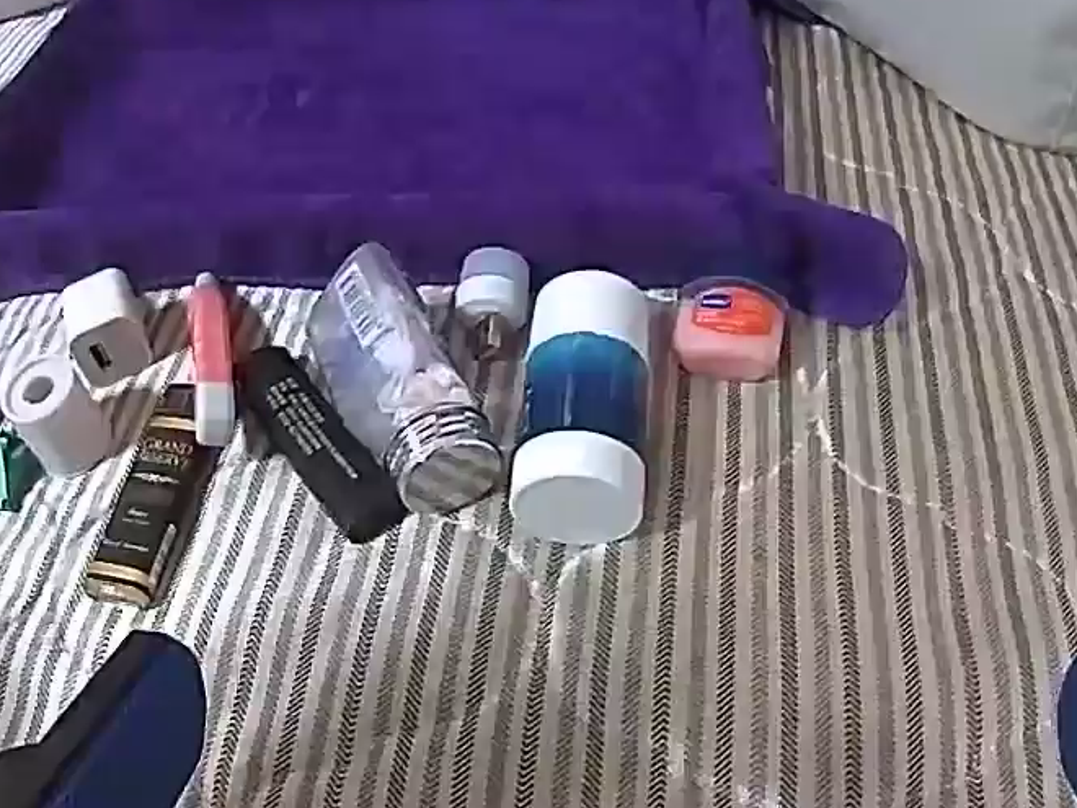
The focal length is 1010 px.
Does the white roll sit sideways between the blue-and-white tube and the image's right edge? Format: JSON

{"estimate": "no"}

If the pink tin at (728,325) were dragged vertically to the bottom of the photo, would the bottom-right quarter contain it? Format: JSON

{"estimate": "yes"}

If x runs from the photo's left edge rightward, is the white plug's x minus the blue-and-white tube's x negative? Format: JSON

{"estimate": "yes"}

